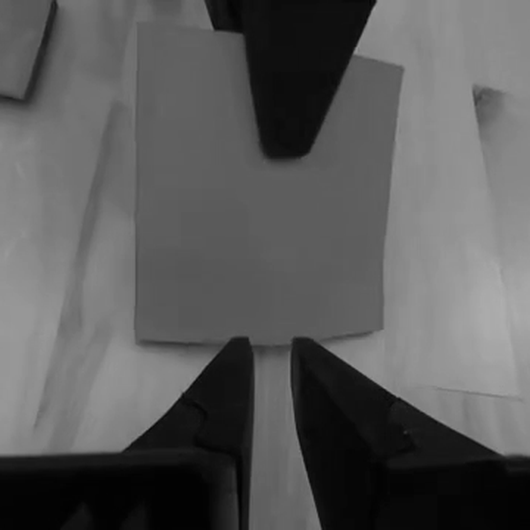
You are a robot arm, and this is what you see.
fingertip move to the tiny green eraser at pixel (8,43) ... 78 mm to the left, 71 mm up, 62 mm forward
